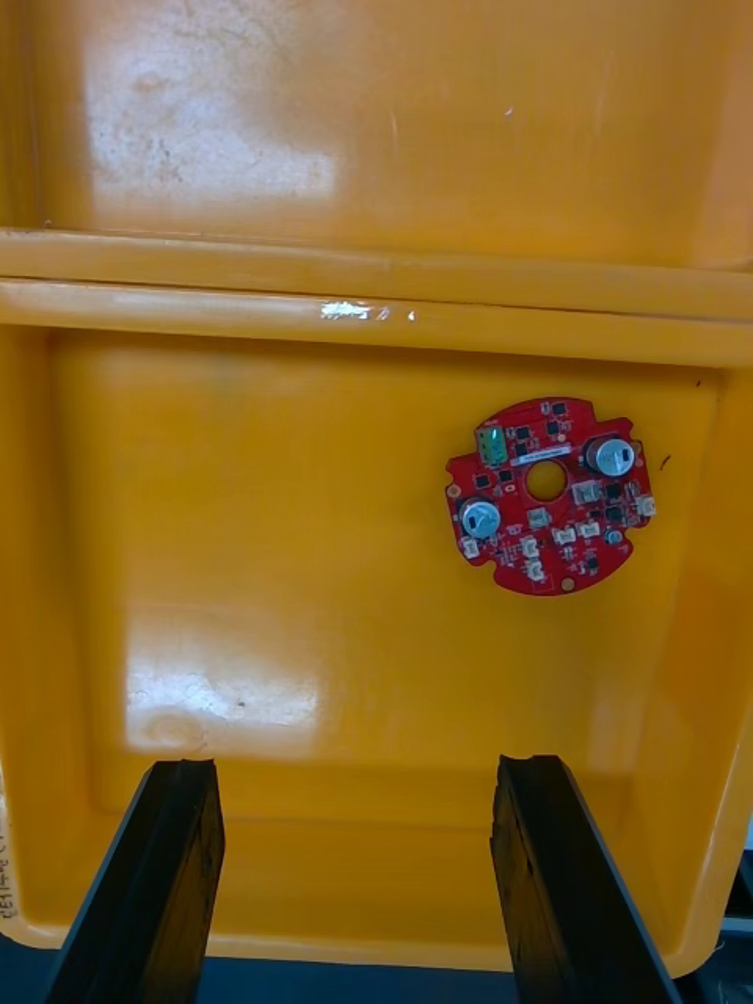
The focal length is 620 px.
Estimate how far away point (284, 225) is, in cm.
25.8
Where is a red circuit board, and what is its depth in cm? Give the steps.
Location: (584, 535)
Edge pixels: (452, 517), (648, 475)
Span in pixels = sqrt((648 - 452)**2 + (517 - 475)**2) = 200 px
Physical span ~ 9.2 cm
Depth = focal length * physical span / span in pixels = 620 * 9.2 / 200 = 28.5 cm
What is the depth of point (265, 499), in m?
0.292
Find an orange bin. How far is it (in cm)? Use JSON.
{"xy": [243, 333], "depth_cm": 21.0}
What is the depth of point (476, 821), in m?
0.347
